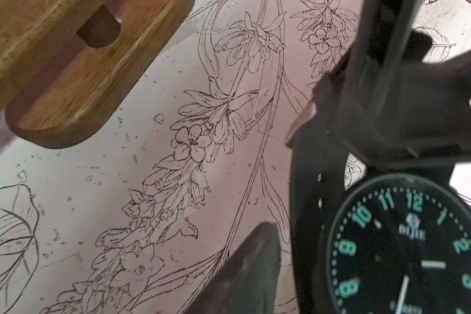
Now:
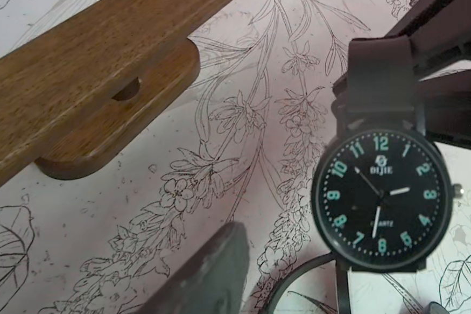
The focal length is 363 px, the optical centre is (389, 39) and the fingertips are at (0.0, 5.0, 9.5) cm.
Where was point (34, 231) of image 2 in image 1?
[37, 210]
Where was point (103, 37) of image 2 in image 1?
out of view
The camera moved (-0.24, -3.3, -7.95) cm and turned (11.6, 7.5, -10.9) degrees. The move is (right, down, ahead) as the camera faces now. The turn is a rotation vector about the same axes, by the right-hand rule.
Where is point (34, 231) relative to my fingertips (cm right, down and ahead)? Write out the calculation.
Match in image 1: (37, 210)
Lens distortion: small
Corrected for the turn = (37, 210) rotated by (-11.6, -7.5, 10.9) degrees = (-168, 250)
Parallax in x = -168 - 34 = -202 px
Pixels from centre = -168 - 389 = -557 px
Depth = (focal length × move right - pixels from centre × move ahead) / parallax = (363 × (-0.24) - (-557) × (-7.95)) / (-202) = (-87.12 - 4428.15) / (-202) = -4515.27 / (-202) = 22.4 cm
Right of the camera ≈ -21.9 cm
Down from the camera ≈ 11.2 cm
From the fingertips = (right, down, depth) - fingertips = (-21.9, 11.2, 22.4) - (0.0, 5.0, 9.5) = (-21.9, 6.2, 12.9) cm
Between the fingers? no
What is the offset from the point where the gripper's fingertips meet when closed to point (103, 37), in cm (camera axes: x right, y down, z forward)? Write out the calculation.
Match in image 1: out of view, so can't triangulate
Depth ≈ 23.3 cm
Right of the camera = (x - centre x) × depth / focal length = (103 - 389) × 23.3 / 363 = -18.4 cm
Down from the camera = (y - centre y) × depth / focal length = (37 - 39) × 23.3 / 363 = -0.1 cm
From the fingertips = (right, down, depth) - fingertips = (-18.4, -0.1, 23.3) - (0.0, 5.0, 9.5) = (-18.4, -5.1, 13.8) cm
Between the fingers? no
